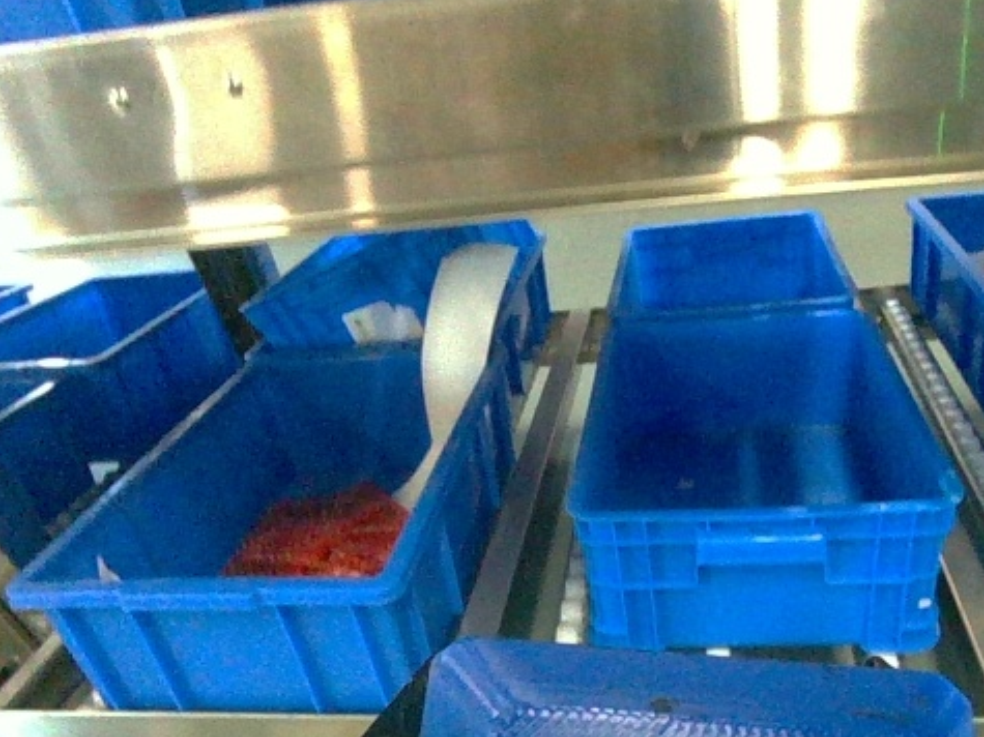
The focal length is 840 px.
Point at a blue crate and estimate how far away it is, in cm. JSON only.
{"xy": [773, 466], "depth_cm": 103.2}
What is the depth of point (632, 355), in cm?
106.7
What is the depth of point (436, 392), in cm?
105.8
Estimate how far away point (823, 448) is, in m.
1.05
